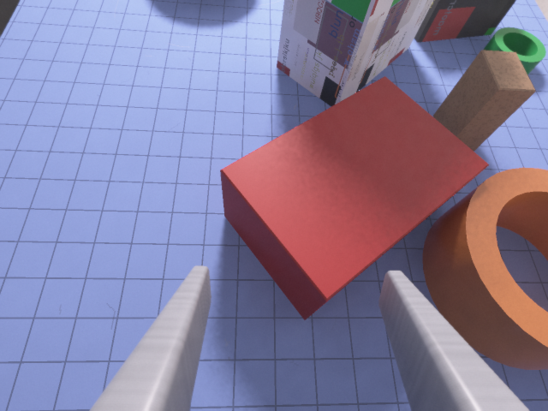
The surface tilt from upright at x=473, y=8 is 0°.
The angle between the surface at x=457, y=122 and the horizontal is 90°.
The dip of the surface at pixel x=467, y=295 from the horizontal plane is 90°.
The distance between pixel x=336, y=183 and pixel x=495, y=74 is 136 mm.
